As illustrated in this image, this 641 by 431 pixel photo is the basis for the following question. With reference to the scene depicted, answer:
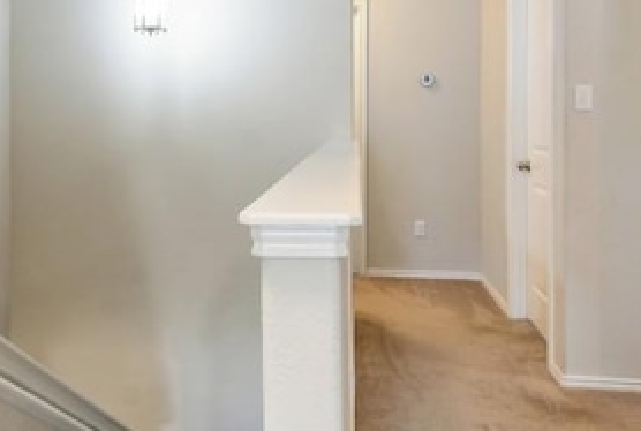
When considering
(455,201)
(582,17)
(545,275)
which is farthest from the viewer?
(455,201)

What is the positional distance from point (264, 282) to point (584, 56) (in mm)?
2312

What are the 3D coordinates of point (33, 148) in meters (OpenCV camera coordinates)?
(-1.64, -0.39, 3.76)

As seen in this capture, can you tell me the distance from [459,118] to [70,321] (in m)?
2.98

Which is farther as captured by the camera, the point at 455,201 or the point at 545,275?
the point at 455,201

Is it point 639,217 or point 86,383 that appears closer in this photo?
point 639,217

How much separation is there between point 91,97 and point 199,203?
2.81 ft

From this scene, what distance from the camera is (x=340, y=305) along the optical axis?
1136 mm

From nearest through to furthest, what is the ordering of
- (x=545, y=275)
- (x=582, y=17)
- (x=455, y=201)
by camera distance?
(x=582, y=17), (x=545, y=275), (x=455, y=201)

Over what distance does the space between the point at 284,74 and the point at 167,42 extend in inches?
26.9

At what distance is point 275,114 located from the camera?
3.68 meters

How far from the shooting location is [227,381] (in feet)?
12.7

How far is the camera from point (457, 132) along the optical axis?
16.5 ft

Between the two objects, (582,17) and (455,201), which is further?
(455,201)

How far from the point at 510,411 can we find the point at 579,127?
119cm

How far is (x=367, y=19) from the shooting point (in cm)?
493

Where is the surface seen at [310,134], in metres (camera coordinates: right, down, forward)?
(-0.06, -0.45, 3.70)

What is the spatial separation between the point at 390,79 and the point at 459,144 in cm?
69

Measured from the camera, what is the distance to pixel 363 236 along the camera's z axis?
508cm

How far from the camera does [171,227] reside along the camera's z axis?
12.5 ft

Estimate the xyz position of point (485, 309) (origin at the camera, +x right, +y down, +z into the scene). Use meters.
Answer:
(0.97, 0.54, 4.30)

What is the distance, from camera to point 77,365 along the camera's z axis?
3.88 meters

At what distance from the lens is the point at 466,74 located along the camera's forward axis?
4.96 meters
